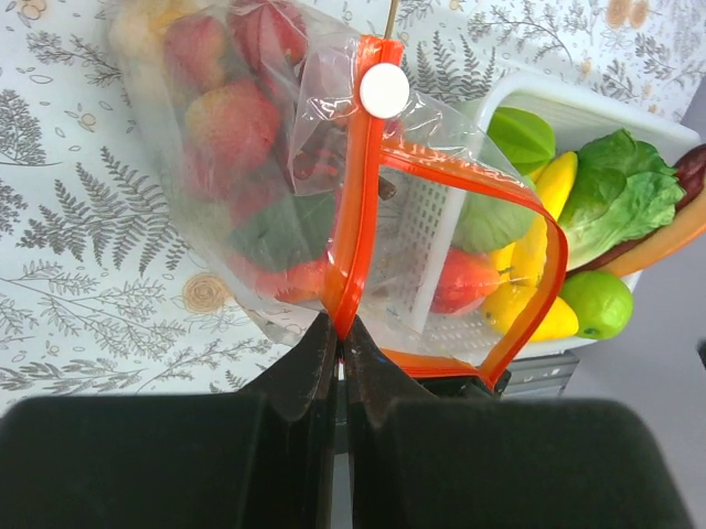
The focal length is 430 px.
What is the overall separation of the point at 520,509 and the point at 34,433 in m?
0.035

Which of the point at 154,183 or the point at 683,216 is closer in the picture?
the point at 154,183

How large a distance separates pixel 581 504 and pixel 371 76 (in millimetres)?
123

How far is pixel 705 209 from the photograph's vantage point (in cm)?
45.0

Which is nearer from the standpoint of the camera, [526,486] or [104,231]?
[526,486]

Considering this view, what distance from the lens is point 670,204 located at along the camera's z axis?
43.5 cm

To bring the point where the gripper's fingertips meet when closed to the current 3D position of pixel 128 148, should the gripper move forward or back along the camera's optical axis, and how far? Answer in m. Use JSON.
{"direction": "forward", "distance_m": 0.151}

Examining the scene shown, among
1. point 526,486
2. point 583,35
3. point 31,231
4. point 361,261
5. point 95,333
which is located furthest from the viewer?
point 583,35

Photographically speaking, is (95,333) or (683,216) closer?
(95,333)

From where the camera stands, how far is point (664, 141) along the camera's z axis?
0.438 metres

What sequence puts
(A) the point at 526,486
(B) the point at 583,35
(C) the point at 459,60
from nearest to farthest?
(A) the point at 526,486
(C) the point at 459,60
(B) the point at 583,35

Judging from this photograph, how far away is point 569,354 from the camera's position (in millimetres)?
773

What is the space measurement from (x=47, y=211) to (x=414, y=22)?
31.8 cm

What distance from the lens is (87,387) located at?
1.185ft

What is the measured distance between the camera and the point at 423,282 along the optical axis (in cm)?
35.1

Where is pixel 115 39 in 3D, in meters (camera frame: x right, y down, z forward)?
(-0.140, -0.141, 0.262)

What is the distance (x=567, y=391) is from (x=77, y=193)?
841 mm

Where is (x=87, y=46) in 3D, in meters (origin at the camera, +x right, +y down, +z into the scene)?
(-0.160, -0.138, 0.266)

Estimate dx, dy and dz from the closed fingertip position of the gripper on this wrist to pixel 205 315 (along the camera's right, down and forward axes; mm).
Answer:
(-122, 24, 237)

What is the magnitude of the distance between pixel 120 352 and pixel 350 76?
324 millimetres

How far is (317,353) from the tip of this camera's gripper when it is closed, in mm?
47

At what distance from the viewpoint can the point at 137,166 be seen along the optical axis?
307 millimetres

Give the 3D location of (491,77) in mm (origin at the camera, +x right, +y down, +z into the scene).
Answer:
(145, -188, 423)

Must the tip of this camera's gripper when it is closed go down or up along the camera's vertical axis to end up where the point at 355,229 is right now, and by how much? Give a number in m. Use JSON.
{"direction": "up", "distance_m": 0.029}

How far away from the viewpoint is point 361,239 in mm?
119

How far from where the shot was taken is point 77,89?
272mm

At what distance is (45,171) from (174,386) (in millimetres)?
215
